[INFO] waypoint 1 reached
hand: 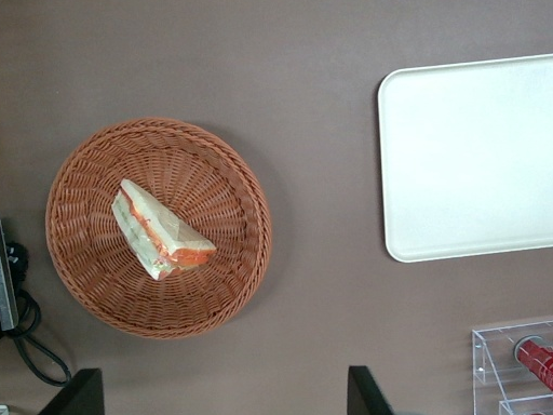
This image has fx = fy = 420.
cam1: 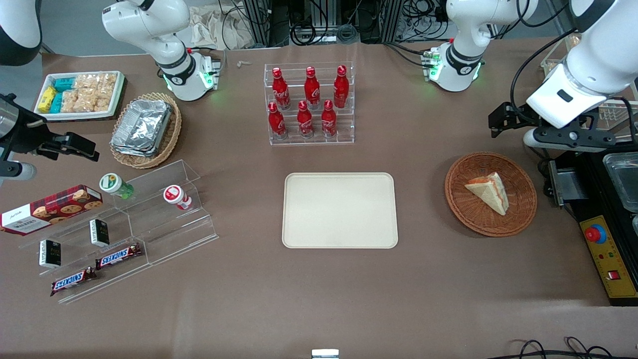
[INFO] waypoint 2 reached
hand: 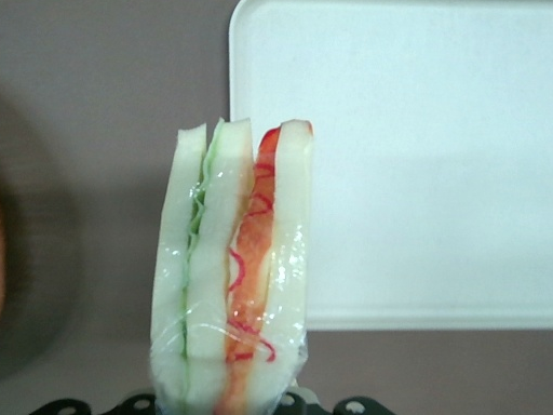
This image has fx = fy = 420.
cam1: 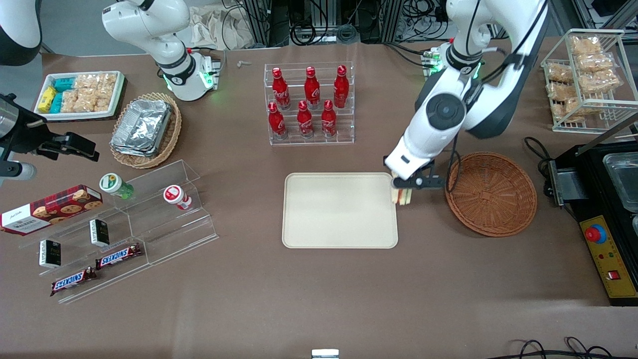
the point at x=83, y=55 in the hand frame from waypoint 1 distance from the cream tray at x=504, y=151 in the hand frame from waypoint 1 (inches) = 22.9
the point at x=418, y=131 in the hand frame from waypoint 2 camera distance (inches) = 13.0
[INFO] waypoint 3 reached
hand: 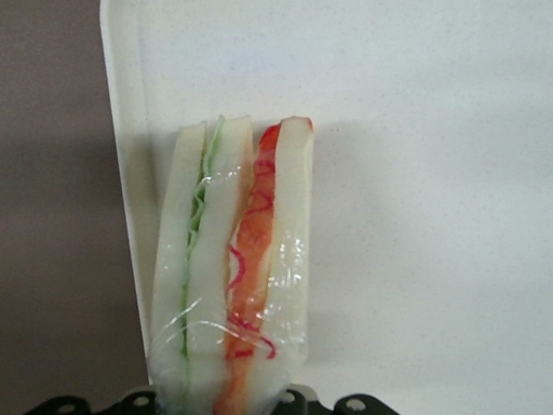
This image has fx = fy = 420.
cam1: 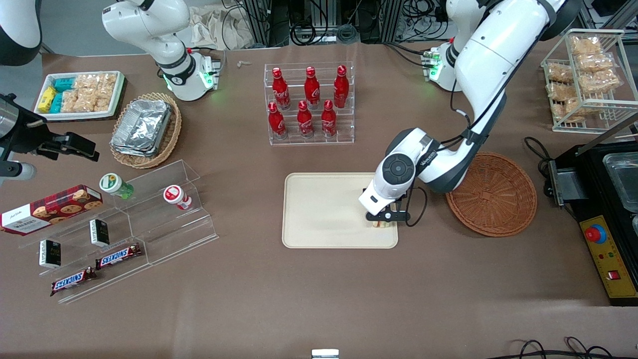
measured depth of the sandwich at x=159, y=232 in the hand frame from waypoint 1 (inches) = 19.1
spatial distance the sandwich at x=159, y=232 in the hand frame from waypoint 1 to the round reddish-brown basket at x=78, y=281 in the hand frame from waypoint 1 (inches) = 6.5
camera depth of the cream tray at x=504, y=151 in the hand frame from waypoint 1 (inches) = 22.9
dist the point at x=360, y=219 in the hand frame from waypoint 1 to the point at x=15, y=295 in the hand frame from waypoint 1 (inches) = 19.9
